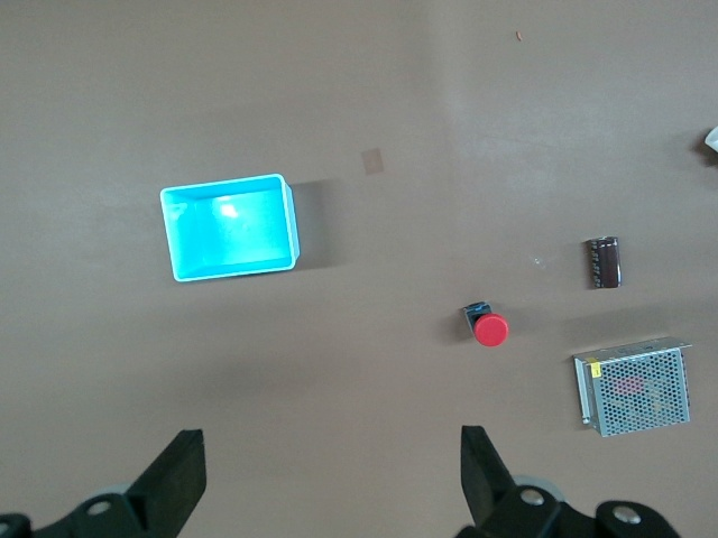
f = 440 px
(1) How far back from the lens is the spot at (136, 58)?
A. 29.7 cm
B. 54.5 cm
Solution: B.
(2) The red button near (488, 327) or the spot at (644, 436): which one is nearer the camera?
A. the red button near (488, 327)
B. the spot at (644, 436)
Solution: A.
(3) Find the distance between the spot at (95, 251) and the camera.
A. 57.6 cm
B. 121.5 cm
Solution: A.
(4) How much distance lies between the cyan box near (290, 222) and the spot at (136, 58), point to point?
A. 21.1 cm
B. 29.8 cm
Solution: B.
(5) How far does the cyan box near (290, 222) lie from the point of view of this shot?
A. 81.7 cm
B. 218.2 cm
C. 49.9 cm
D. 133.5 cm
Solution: C.
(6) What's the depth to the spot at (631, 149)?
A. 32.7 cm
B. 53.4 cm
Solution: B.
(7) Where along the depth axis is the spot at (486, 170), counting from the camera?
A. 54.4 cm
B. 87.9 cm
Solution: A.
